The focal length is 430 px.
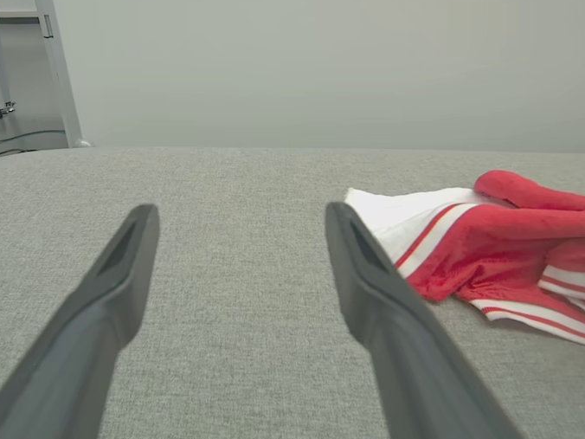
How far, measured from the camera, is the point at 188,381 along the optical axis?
223 millimetres

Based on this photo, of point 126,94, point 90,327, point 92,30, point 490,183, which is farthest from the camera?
point 126,94

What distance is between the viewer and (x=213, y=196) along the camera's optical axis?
0.359 m

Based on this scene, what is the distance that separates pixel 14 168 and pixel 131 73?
0.292 metres

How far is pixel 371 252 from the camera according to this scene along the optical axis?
93 millimetres

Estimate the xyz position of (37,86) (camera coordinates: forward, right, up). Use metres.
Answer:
(1.630, -1.089, 0.572)

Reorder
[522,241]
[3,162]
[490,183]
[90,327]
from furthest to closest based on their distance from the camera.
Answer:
[3,162], [490,183], [522,241], [90,327]

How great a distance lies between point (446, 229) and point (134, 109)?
0.562 metres

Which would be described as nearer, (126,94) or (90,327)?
(90,327)

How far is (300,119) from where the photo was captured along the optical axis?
685mm

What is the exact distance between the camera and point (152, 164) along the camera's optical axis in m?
0.410

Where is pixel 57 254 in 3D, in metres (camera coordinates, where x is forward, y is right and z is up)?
(0.289, -0.171, -0.026)

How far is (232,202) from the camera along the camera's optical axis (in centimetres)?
35.4

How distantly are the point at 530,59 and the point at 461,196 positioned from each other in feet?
1.328

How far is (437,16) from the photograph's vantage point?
59.7 cm

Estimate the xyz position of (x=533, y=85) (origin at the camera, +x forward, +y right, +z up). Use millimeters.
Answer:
(662, 351, 199)

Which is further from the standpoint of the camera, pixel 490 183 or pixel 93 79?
pixel 93 79

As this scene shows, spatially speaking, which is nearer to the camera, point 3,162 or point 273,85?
point 3,162

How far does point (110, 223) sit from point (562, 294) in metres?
0.307

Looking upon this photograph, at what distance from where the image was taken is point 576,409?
0.234 meters

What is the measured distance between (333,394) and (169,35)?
55.7 centimetres

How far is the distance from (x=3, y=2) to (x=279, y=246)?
309.4 cm

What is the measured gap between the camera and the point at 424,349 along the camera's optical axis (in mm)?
73
